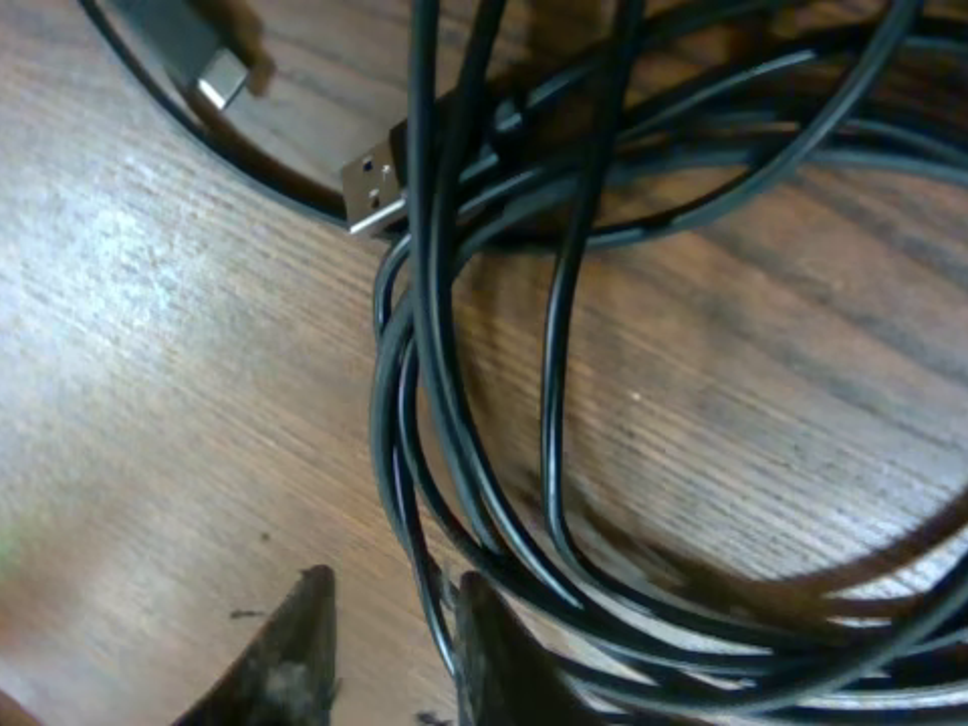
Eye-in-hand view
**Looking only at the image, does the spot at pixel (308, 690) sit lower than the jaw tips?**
Yes

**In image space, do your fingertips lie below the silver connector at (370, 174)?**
Yes

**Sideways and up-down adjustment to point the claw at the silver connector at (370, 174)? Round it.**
Left by 0 inches / up by 2 inches

